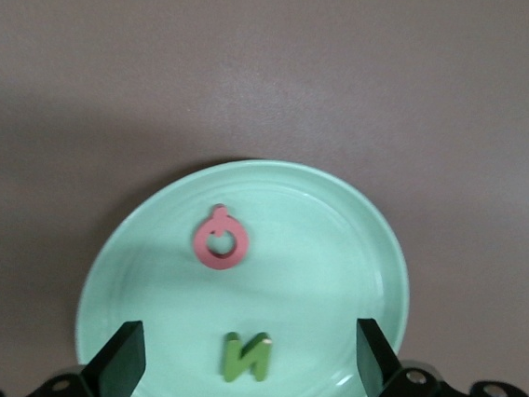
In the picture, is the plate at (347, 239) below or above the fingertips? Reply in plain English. In the picture, the plate at (347, 239) is above the fingertips.
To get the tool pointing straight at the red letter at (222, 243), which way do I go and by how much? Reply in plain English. 0.8 inches to the left and 0.9 inches up to line up with the red letter at (222, 243).
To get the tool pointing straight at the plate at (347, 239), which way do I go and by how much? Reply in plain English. 2.4 inches to the right and 0.8 inches up to line up with the plate at (347, 239).
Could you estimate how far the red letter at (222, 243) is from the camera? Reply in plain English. The depth is 8.7 inches.
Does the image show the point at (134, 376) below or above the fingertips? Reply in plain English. The point at (134, 376) appears below the fingertips in the image.
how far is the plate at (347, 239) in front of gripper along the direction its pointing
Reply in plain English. Estimated 3.1 inches.
